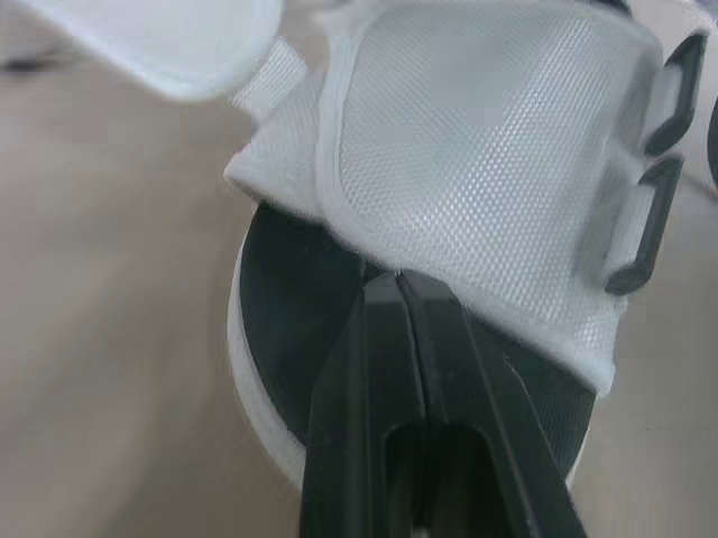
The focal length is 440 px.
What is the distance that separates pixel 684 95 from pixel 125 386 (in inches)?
6.37

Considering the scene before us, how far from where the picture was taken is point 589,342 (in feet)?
0.318

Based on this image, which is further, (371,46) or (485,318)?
(371,46)

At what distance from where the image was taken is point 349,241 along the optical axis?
10.5 cm

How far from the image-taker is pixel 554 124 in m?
0.117

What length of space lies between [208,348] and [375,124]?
7.2cm

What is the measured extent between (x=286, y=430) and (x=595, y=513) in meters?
0.068

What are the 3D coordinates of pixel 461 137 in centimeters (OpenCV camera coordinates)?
(2.6, -3.4, 11.4)

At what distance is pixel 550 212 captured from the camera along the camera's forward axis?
4.23 inches

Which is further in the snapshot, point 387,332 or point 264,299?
point 264,299

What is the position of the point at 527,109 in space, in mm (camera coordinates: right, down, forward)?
(45, -43, 118)

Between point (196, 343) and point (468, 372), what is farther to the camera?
point (196, 343)

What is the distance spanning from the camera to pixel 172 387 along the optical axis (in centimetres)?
10.3

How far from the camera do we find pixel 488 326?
97 mm

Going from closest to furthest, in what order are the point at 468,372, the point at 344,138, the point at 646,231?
1. the point at 468,372
2. the point at 646,231
3. the point at 344,138

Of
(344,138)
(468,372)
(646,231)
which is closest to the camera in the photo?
(468,372)

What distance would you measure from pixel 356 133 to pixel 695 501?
0.386ft

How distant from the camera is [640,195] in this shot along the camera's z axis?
9.6 centimetres

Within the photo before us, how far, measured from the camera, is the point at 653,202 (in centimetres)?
9.3

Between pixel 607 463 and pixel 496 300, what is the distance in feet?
0.153

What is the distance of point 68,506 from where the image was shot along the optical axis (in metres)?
0.086

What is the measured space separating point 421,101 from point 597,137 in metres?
0.048

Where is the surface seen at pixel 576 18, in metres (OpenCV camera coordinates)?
(0.063, -0.073, 0.129)
